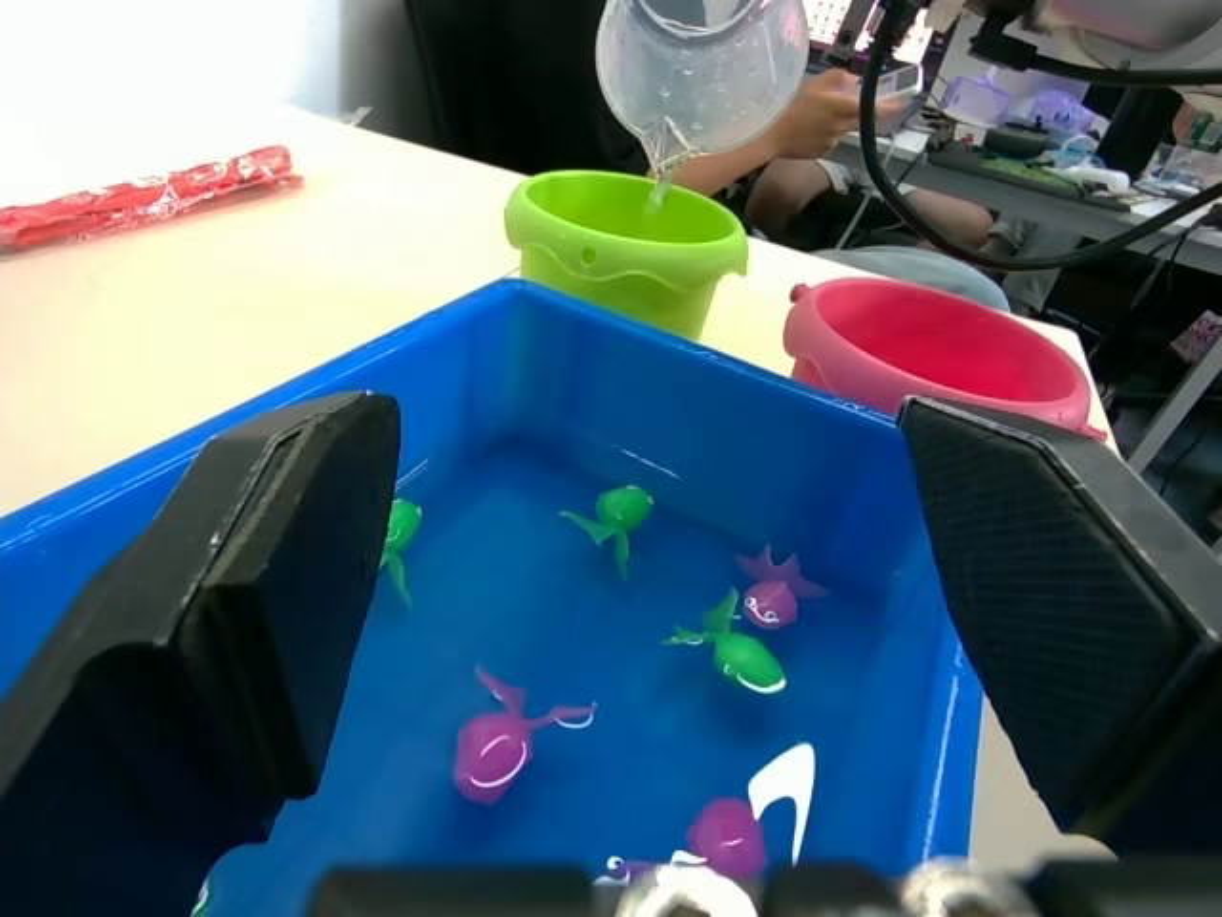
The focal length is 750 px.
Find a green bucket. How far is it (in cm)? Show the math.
Pixel: (627, 243)
Opposite edges: (510, 198), (721, 277)
Size in pixels = √((721 - 510)² + (277 - 198)²) = 225 px
Physical size ≈ 10.1 cm
Depth = focal length × physical size / size in pixels = 750 × 10.1 / 225 = 33.7 cm
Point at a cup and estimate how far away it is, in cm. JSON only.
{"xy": [703, 67], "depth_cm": 34.9}
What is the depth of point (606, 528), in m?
0.278
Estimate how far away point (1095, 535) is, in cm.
6.3
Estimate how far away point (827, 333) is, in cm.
26.9
